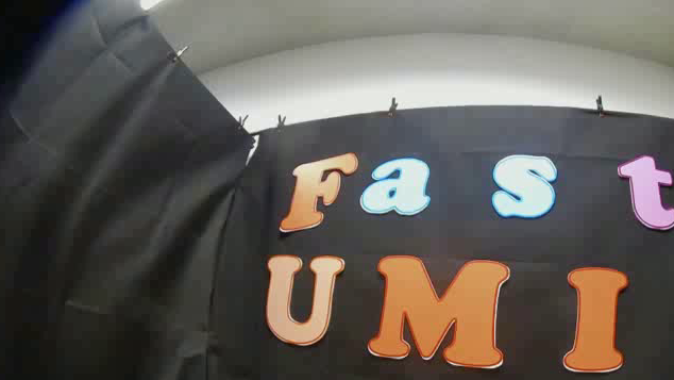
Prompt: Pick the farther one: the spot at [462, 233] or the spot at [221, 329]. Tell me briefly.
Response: the spot at [221, 329]

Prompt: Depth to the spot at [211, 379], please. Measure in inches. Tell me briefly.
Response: Somewhere near 42.3 inches.

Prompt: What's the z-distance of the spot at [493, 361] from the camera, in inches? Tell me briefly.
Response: Looks like 26.1 inches.

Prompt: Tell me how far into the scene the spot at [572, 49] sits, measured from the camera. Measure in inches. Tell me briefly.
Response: The camera is 57.2 inches from the spot at [572, 49].

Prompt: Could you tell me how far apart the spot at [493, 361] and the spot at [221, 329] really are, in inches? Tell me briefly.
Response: Best guess: 38.5 inches.

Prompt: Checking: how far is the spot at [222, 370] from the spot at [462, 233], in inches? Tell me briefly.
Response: About 40.2 inches, straight-line.

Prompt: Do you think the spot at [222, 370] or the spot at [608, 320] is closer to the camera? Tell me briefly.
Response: The nearer one is the spot at [608, 320].

